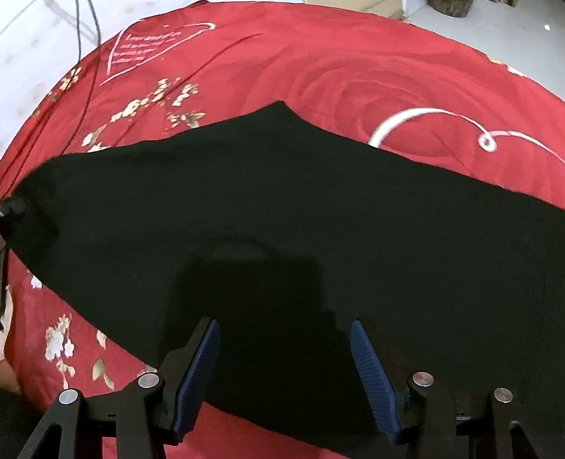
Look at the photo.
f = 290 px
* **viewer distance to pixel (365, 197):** 184 mm
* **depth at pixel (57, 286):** 228 mm
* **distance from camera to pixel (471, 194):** 163 mm
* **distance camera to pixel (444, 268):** 151 mm
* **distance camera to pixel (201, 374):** 86 mm
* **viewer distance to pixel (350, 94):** 233 mm
